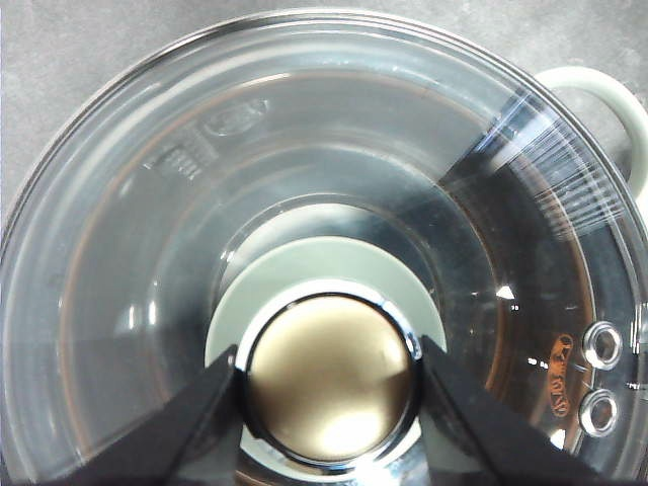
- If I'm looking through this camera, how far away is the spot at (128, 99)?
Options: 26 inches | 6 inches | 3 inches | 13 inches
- 6 inches
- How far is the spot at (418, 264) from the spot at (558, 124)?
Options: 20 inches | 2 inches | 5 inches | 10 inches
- 5 inches
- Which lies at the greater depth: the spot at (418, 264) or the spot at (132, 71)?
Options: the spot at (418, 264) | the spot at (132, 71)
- the spot at (418, 264)
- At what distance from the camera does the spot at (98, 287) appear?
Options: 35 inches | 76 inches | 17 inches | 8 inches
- 8 inches
